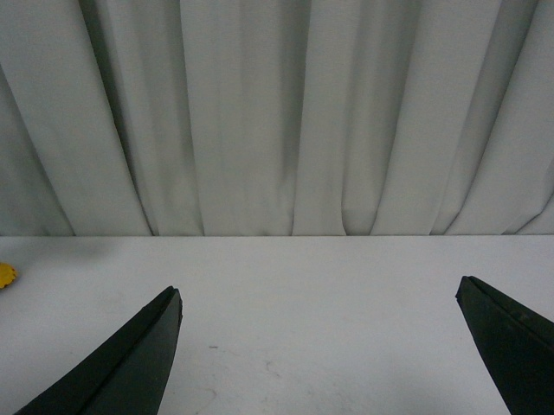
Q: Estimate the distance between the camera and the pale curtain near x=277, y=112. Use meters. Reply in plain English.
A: The pale curtain near x=277, y=112 sits about 0.440 m away.
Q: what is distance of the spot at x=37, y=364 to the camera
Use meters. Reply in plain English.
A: Close to 0.376 m.
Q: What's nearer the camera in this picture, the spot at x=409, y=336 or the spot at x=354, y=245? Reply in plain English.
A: The spot at x=409, y=336 is closer.
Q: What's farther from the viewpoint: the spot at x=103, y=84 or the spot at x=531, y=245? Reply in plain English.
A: My answer is the spot at x=531, y=245.
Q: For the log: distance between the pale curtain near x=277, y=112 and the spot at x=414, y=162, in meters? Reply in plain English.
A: It's about 0.198 m.
